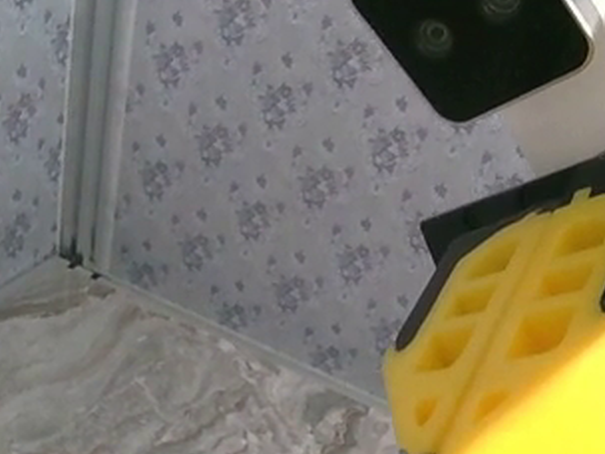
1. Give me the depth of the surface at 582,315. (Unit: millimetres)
110 millimetres from the camera.
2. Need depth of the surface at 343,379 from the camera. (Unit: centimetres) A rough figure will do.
It's 86 centimetres away.
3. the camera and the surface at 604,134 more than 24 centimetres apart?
no
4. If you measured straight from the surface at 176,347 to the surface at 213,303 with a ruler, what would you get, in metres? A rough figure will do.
Close to 0.12 metres.
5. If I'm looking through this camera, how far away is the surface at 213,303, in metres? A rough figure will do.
It's roughly 0.89 metres from the lens.
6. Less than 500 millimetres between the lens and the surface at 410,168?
no
